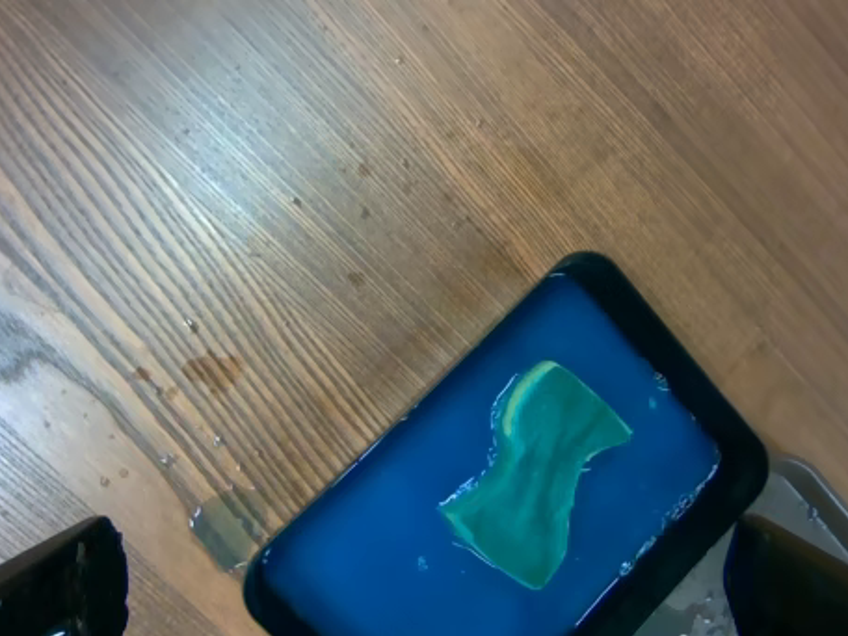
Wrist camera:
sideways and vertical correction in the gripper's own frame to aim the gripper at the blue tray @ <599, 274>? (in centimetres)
The in-plane displacement from the gripper axis to the blue tray @ <599, 274> amounts to 10.2 cm right and 5.2 cm down.

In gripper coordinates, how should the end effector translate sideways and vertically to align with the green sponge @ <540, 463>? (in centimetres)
To line the gripper up with the green sponge @ <540, 463> in its own frame, it should move 6.5 cm right and 14.6 cm down.

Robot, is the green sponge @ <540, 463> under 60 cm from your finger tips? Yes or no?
yes

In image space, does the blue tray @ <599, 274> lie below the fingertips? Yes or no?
No.

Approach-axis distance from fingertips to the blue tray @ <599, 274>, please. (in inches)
Moving straight along its axis, the tool tip reaches the level of the blue tray @ <599, 274> after 10.4 in.

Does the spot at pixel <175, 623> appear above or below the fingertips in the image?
In the image, the spot at pixel <175, 623> is below the fingertips.

